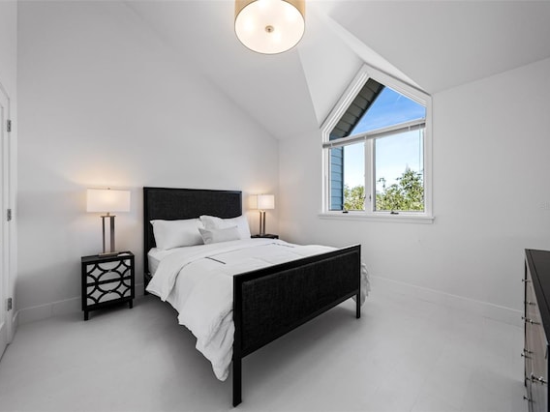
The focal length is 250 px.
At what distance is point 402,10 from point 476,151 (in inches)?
61.3

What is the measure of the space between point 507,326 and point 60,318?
4.32 meters

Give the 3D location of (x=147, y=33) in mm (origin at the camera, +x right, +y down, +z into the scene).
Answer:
(-1647, -2228, 3174)

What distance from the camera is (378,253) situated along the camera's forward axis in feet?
11.3

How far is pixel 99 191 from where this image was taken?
2.49 meters

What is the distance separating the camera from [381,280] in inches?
134

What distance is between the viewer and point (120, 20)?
2.97 meters

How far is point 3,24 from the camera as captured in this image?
187 cm

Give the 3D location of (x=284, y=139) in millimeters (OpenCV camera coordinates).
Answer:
(157, -1227, 4654)

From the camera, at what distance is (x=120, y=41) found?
2.96m

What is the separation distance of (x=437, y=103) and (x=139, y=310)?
4.03 metres

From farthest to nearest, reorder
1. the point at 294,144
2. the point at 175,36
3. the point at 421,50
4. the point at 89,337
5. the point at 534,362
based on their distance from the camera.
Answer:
the point at 294,144, the point at 175,36, the point at 421,50, the point at 89,337, the point at 534,362

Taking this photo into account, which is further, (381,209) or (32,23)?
(381,209)

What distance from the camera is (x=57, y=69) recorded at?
2.53 m

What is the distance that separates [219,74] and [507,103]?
340 cm

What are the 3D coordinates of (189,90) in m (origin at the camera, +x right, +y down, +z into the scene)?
(-1.24, -1.66, 3.56)

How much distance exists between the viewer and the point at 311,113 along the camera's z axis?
3867mm

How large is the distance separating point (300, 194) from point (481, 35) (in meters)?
2.83

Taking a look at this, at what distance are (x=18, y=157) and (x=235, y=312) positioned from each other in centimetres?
261

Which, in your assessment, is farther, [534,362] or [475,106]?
[475,106]

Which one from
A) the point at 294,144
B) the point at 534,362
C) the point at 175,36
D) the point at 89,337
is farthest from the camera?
the point at 294,144

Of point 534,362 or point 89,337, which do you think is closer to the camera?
point 534,362

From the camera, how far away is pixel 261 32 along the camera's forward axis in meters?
2.06
